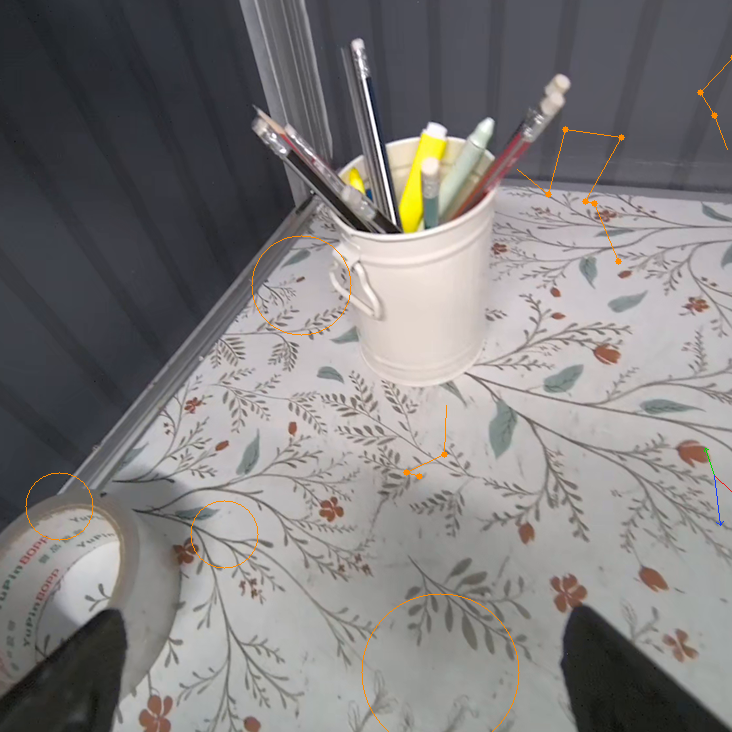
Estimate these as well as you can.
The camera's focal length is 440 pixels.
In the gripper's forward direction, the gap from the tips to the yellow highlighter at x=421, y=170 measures 207 millimetres.
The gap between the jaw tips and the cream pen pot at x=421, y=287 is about 180 millimetres.
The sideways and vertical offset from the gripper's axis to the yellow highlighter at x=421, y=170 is 45 millimetres to the right and 74 millimetres up.
